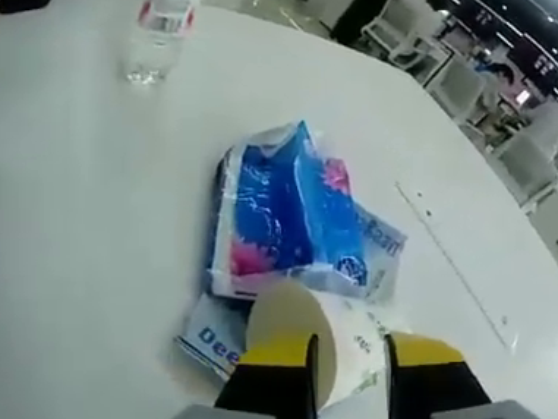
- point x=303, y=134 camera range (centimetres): 24.8
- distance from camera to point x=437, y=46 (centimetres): 285.0
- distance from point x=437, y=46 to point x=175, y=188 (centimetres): 369.0
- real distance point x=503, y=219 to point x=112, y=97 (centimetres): 74.2
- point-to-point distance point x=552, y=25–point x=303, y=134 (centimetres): 583.9
